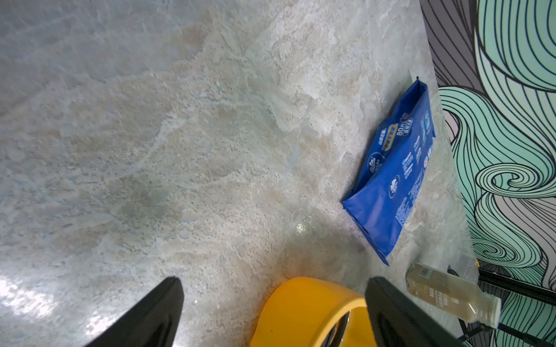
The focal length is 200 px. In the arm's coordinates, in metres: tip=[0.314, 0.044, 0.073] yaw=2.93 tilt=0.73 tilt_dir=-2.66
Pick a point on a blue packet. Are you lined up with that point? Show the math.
Blue packet: pixel (379, 203)
Going straight down, the gripper lands at: (225, 245)
Offset right in the picture ≈ 0.177 m
Offset up in the picture ≈ 0.017 m
Picture right, in the arm's axes = (cos(yaw), sin(yaw)) = (cos(2.93), sin(2.93)) = (-0.978, 0.210)
Picture up, in the arm's axes = (-sin(yaw), cos(yaw)) = (-0.210, -0.978)
Move = offset right · picture right + offset up · picture up = 0.177 · (-0.978, 0.210) + 0.017 · (-0.210, -0.978) = (-0.177, 0.021) m
Goal = tip + move = (0.314, 0.044) + (-0.177, 0.021) = (0.137, 0.065) m
Distance to move = √((-0.177)² + 0.021²) = 0.178 m
Lined up (within 0.02 m)? 0.178 ≥ 0.02, so no
